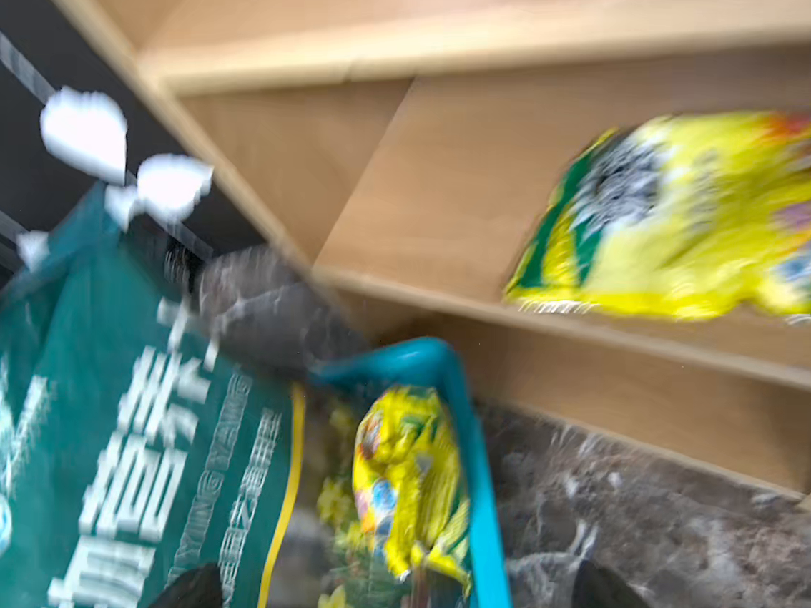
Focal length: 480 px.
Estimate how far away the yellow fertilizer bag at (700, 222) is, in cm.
22.1
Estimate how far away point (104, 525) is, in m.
0.187
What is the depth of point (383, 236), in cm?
32.0
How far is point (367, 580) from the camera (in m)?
0.255
